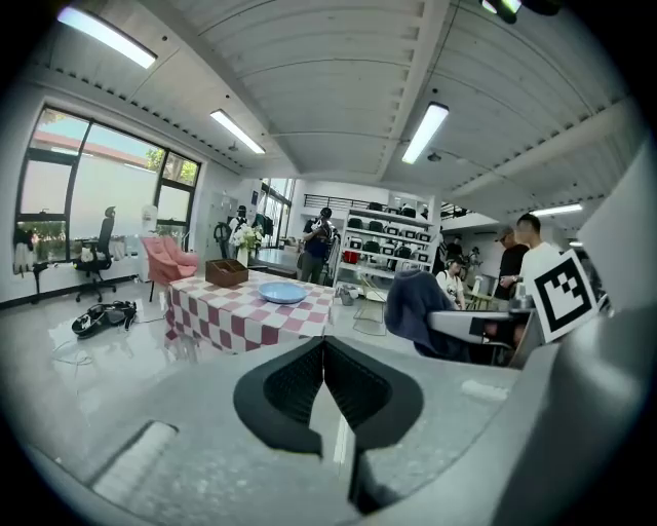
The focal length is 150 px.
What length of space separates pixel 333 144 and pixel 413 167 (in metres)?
1.68

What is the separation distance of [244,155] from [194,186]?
4.706ft

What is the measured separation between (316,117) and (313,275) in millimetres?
2521

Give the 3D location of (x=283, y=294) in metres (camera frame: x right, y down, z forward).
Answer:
(-0.213, 0.175, 0.789)

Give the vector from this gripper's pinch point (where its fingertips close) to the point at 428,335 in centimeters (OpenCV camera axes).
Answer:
(12.3, 4.1, 5.4)

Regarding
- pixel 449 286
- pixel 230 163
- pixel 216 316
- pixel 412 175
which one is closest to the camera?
pixel 216 316

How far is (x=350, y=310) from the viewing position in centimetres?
262.8

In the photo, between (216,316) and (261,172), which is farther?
(261,172)

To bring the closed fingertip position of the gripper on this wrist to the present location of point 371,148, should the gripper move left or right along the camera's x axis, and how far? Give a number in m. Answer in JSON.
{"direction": "right", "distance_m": 0.830}

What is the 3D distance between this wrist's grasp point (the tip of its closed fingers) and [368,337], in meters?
2.07

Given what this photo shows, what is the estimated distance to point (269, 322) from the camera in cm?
52.0

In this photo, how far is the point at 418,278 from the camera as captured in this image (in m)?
0.19

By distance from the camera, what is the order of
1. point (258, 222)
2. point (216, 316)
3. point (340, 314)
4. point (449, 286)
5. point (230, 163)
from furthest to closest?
point (258, 222), point (230, 163), point (340, 314), point (449, 286), point (216, 316)

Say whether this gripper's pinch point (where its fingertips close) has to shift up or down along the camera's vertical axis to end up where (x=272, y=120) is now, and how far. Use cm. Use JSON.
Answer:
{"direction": "up", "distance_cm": 229.7}

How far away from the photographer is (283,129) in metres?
2.16

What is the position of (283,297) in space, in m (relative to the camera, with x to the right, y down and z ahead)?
(-0.206, 0.184, 0.759)

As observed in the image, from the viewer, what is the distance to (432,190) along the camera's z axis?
10.301 feet

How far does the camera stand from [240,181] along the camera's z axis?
158.01 inches

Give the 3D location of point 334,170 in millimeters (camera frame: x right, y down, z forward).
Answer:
(234, -2229, 3483)

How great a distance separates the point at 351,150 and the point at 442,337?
3.29 meters

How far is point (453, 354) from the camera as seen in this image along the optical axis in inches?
5.48

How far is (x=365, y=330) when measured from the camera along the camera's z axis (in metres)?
2.03

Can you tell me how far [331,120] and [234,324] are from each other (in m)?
2.72

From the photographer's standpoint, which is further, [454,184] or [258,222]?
[258,222]

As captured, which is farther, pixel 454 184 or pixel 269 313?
pixel 454 184

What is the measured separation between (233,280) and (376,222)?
2956 millimetres

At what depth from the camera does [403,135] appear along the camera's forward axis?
178.9cm
